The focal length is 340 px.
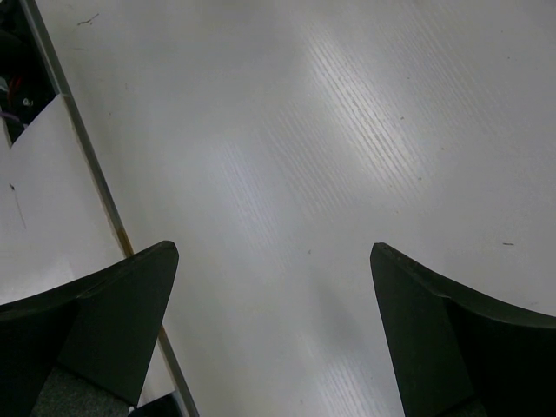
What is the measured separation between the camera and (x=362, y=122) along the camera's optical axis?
0.305 m

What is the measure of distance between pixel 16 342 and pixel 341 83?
0.304 meters

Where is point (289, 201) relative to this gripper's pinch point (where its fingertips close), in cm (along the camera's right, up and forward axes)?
(1.0, 2.4, 18.0)

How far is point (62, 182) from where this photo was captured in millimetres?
449

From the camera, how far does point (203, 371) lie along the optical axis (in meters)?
0.359

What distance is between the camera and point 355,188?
30.5cm

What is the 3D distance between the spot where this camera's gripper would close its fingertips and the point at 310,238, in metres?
0.173

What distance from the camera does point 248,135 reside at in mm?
349

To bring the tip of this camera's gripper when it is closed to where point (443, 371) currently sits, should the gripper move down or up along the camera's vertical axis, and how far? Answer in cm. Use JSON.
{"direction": "down", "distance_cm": 2.1}

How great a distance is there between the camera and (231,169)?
13.97 inches

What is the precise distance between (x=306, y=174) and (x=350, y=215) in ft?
0.187

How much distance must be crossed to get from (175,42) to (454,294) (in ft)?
1.336

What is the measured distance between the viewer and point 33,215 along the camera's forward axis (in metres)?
0.471

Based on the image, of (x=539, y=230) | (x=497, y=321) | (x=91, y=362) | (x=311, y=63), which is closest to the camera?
(x=497, y=321)

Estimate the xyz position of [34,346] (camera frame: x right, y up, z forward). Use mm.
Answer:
(-50, -28, 67)

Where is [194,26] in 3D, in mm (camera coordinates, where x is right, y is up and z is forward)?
(-103, 202, 381)

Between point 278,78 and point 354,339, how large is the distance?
257mm

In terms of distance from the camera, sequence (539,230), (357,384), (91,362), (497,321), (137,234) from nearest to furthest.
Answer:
(497,321) → (91,362) → (539,230) → (357,384) → (137,234)

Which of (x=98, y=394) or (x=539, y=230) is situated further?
(x=539, y=230)

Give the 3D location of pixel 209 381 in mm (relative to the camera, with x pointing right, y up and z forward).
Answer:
(-80, -185, 355)

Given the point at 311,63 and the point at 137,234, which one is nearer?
the point at 311,63

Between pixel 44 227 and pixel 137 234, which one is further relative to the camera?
pixel 44 227

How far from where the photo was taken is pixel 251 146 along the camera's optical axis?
0.347 m

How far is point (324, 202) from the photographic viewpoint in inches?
12.43

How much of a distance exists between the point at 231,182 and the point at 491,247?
24.1 centimetres

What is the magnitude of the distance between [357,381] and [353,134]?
0.220m

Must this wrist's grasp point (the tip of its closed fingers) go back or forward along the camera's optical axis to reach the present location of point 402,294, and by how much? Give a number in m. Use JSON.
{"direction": "back", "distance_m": 0.039}
